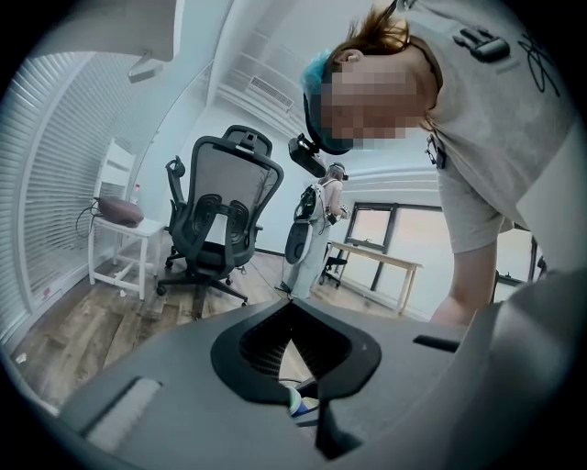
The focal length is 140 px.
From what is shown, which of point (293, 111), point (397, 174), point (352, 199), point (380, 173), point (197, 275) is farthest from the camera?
point (352, 199)

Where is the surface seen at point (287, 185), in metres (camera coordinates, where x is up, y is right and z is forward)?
(1.071, -0.106, 3.218)

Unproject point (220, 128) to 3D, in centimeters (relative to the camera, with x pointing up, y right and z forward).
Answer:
(200.0, -138.8, 215.8)

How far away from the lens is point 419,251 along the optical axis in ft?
6.157

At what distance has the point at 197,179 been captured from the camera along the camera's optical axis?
2.084 feet

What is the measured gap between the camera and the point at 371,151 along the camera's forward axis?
257.6 cm

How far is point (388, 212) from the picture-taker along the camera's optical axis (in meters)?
2.505

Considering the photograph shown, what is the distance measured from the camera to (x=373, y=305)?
180.5 cm

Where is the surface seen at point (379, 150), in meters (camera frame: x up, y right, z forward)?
(1.725, 1.866, 2.432)

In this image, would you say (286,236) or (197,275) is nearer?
(197,275)

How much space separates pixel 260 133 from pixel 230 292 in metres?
1.082

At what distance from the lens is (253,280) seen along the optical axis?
1.555 metres

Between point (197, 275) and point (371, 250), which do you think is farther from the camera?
point (371, 250)

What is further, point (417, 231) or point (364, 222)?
point (364, 222)

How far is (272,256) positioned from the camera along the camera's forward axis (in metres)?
3.274

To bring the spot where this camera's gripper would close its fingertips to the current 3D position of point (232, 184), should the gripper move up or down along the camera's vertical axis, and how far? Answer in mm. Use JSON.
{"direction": "up", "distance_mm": 309}

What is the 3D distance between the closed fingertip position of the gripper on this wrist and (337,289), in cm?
240.4

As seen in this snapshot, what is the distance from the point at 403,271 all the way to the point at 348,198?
6.673 feet

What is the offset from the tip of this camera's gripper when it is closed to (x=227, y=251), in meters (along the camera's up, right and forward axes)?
(-0.061, -0.356, 0.589)

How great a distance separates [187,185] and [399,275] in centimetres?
405.8

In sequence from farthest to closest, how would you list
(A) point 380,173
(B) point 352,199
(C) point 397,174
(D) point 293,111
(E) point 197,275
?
(B) point 352,199 → (D) point 293,111 → (A) point 380,173 → (C) point 397,174 → (E) point 197,275

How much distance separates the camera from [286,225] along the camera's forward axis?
11.020 ft

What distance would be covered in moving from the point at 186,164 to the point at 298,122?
7.954ft

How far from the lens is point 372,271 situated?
8.171 feet

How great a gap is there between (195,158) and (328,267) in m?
2.587

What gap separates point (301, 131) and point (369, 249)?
2.945 m

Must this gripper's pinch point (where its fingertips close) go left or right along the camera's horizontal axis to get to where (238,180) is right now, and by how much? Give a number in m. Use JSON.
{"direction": "left", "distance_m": 0.304}
